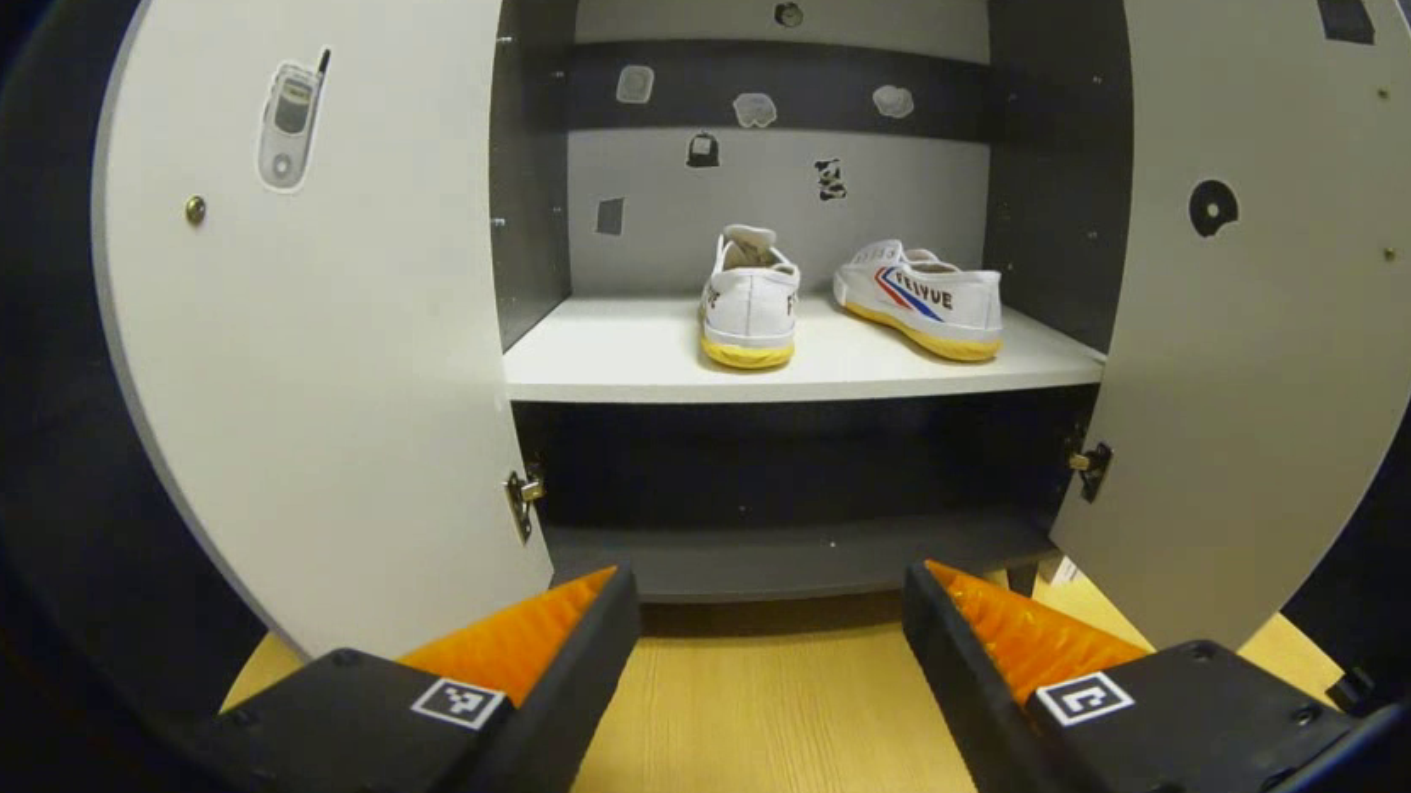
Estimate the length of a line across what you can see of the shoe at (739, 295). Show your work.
Physical size ≈ 6.7 cm
Edge pixels: (703, 292), (795, 302)
Apparent size = √((795 − 703)² + (302 − 292)²) = 93 px
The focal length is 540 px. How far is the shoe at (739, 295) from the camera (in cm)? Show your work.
Distance from the camera = focal length × physical size / apparent size = 540 × 6.7 / 93 = 38.9 cm
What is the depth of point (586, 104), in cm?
53.4
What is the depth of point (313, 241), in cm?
14.2
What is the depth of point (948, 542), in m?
0.431
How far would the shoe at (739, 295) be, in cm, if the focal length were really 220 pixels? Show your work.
Distance from the camera = focal length × physical size / apparent size = 220 × 6.7 / 93 = 15.8 cm
